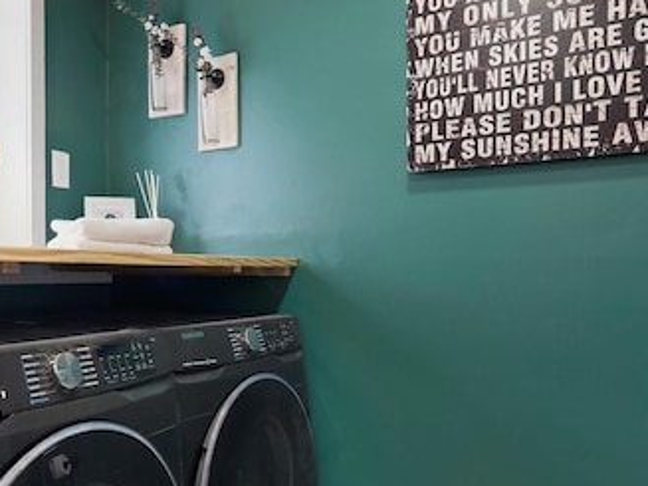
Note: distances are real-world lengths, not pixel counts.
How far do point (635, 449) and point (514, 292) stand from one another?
47cm

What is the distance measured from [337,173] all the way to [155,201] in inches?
26.3

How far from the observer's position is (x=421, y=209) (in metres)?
2.02

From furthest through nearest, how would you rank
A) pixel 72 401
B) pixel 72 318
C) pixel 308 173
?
pixel 308 173
pixel 72 318
pixel 72 401

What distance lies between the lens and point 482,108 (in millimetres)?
1941

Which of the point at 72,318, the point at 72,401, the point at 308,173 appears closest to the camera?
the point at 72,401

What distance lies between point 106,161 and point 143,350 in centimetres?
131

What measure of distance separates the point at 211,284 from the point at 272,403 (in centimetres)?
63

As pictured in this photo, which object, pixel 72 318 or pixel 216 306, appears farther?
pixel 216 306

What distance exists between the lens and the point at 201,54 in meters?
2.30

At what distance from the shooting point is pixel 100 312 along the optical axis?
210 centimetres

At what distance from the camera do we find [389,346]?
2.05 meters

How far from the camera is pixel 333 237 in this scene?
2130mm

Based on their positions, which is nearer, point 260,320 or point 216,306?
point 260,320

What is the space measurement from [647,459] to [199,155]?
5.08ft

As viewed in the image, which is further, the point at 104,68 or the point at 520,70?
the point at 104,68

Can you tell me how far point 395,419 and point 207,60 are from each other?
1.27m

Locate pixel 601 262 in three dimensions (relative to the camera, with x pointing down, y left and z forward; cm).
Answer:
(6, -66, 184)

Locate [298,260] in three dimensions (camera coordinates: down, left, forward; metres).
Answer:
(0.06, 0.09, 2.17)

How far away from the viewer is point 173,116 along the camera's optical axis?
7.77 ft

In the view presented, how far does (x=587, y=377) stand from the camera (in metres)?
1.84

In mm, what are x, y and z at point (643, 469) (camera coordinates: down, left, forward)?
(555, -760, 1790)

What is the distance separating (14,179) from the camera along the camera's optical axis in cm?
216
